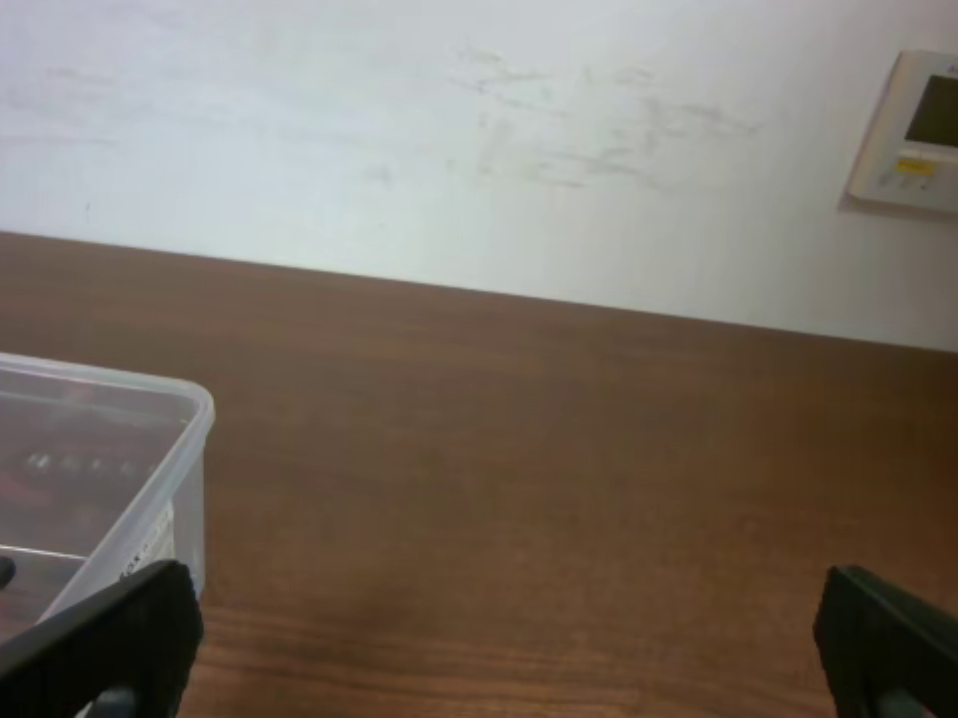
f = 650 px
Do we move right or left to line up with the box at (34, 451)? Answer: Left.
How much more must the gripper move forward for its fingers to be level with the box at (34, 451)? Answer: Approx. 6.1 inches.
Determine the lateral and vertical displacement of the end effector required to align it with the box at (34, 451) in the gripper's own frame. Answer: Left by 7.7 inches, then down by 3.0 inches.
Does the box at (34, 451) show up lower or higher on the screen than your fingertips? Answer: Higher.
